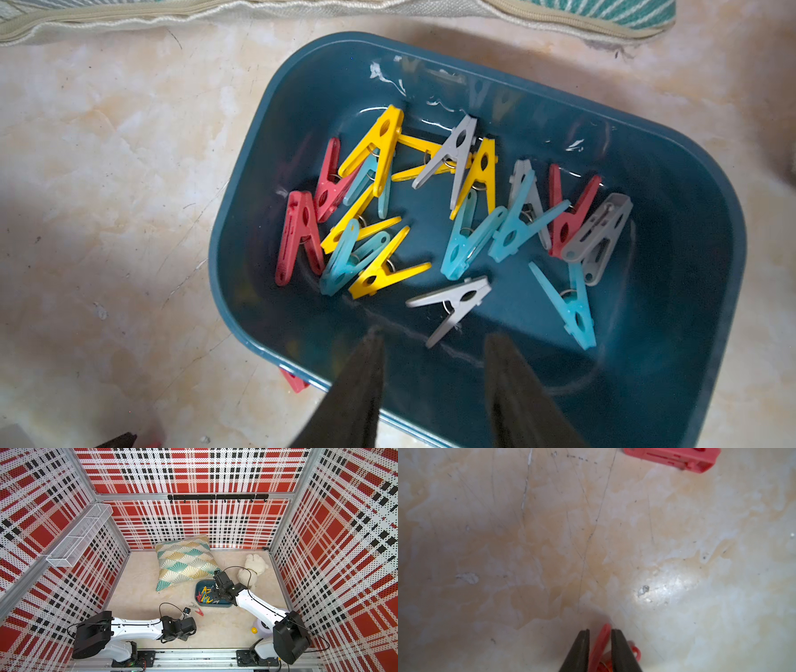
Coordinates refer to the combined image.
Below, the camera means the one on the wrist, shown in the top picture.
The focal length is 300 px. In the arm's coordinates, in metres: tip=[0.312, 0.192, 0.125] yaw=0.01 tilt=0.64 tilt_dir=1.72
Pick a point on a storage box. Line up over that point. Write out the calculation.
Storage box: pixel (684, 185)
Spot straight below the gripper: (448, 301)
Offset right in the picture ≈ 0.124 m
Offset up in the picture ≈ 0.062 m
Picture right, in the arm's axes = (cos(yaw), sin(yaw)) = (cos(0.01), sin(0.01)) = (1.000, 0.010)
Picture up, in the arm's axes = (-sin(yaw), cos(yaw)) = (-0.010, 1.000)
Move = offset right * picture right + offset up * picture up = 0.124 * (1.000, 0.010) + 0.062 * (-0.010, 1.000) = (0.123, 0.063) m
New position = tip + move = (0.312, 0.192) + (0.123, 0.063) = (0.435, 0.255) m
Distance to move = sqrt(0.123^2 + 0.063^2) = 0.138 m
Already lined up (within 0.02 m)? 0.138 >= 0.02, so no
